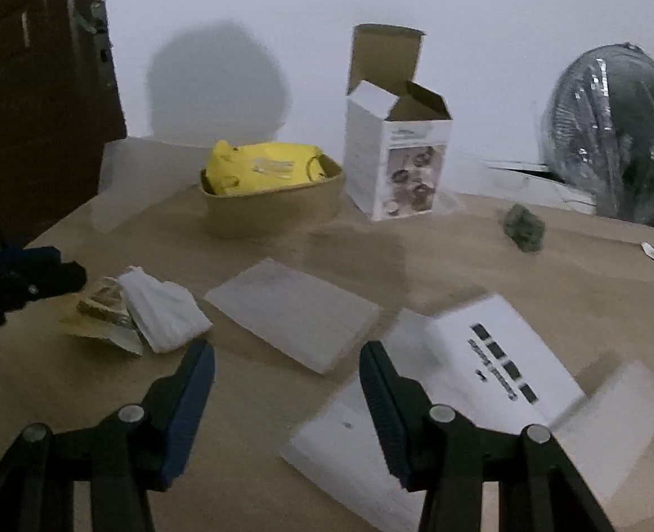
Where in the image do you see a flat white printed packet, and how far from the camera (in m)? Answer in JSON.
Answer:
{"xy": [497, 362], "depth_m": 0.200}

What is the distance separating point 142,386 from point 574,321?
0.369 metres

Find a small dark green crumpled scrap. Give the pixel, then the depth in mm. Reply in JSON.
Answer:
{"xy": [523, 227], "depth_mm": 346}

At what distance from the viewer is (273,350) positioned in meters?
0.247

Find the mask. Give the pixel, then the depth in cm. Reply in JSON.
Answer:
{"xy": [164, 309], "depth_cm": 25.2}

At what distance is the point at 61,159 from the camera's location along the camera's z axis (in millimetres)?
748

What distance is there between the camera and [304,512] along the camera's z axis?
0.151 metres

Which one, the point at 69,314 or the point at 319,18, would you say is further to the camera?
the point at 319,18

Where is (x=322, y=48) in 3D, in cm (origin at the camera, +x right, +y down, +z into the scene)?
(0.3, -39.0, 52.9)

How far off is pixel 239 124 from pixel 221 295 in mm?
451

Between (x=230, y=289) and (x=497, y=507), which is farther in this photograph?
(x=230, y=289)

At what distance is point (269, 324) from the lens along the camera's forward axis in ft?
0.868

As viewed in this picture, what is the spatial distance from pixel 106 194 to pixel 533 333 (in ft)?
1.498

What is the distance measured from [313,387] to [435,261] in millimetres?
185

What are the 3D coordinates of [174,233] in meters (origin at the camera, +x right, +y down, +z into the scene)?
(-0.181, -0.039, 0.381)

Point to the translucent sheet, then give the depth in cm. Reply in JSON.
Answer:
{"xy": [295, 312], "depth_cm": 27.5}

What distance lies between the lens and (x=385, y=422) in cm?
8.9

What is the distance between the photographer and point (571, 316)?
261 mm

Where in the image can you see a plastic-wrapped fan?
(616, 132)

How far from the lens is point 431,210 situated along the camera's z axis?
1.367 ft

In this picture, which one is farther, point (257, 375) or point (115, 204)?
point (115, 204)

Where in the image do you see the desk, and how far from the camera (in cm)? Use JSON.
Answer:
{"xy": [256, 525], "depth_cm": 14.3}

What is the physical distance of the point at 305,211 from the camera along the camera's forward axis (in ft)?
1.241
